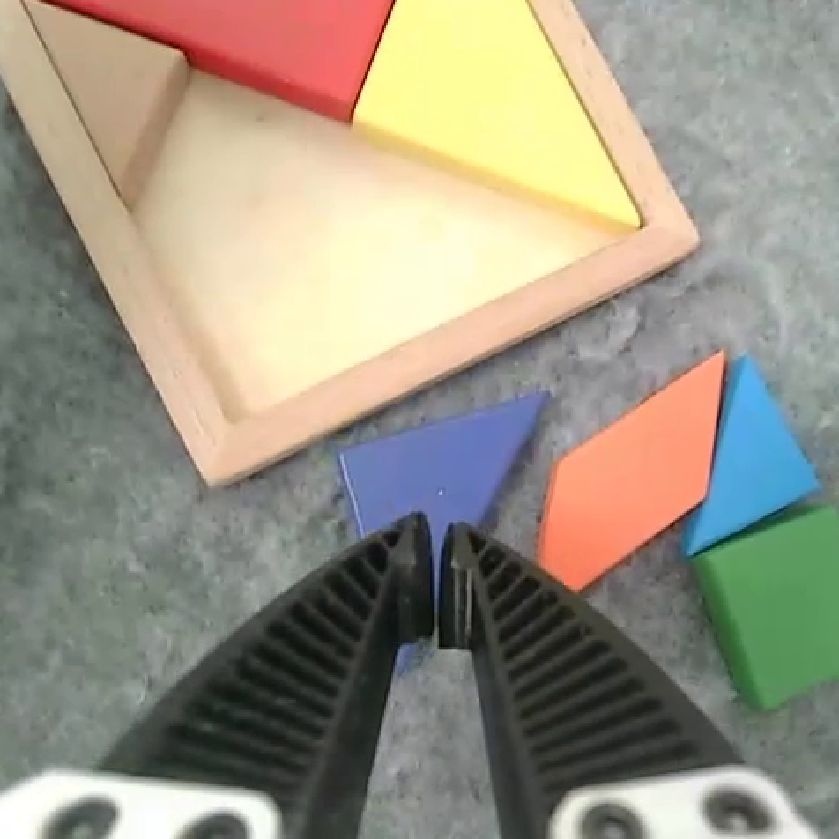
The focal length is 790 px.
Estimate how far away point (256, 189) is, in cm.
17.6
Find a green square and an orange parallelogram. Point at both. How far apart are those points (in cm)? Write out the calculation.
Green square: at (788, 603), depth ≈ 17.6 cm
Orange parallelogram: at (637, 475), depth ≈ 17.6 cm
Difference across the image ≈ 4.4 cm
Depth difference = 17.6 - 17.6 = 0.0 cm
Straight-line distance = √(difference across the image² + depth difference²) = √(4.4² + 0.0²) = 4.4 cm
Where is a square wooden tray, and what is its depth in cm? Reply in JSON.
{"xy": [115, 240], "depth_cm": 16.3}
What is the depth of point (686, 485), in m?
0.178
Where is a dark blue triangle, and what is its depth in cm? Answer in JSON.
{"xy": [441, 471], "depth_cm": 17.0}
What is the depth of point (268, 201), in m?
0.176
